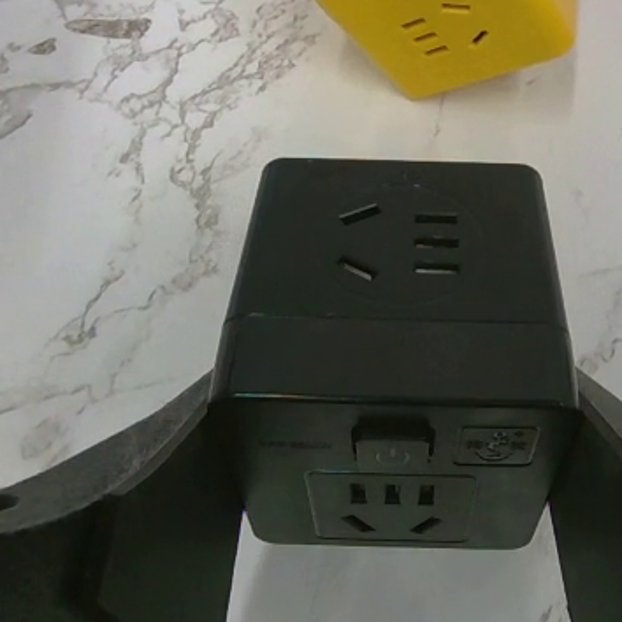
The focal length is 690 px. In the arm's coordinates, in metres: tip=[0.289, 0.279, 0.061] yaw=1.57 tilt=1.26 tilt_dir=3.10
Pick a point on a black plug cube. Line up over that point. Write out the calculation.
Black plug cube: at (396, 389)
Where the gripper would land: (397, 373)
Error right in the picture ~ -0.004 m
Error up in the picture ~ -0.013 m
Picture right, in the arm's axes = (cos(yaw), sin(yaw)) = (cos(1.57), sin(1.57)) = (0.001, 1.000)
Picture up, in the arm's axes = (-sin(yaw), cos(yaw)) = (-1.000, 0.001)
Move = error right * picture right + error up * picture up = -0.004 * (0.001, 1.000) + (-0.013) * (-1.000, 0.001) = (0.013, -0.004) m
New position = tip + move = (0.289, 0.279) + (0.013, -0.004) = (0.302, 0.275) m
Distance to move = sqrt(0.013**2 + (-0.004)**2) = 0.014 m
Lined up before moving (within 0.02 m)? 0.014 < 0.02, so yes
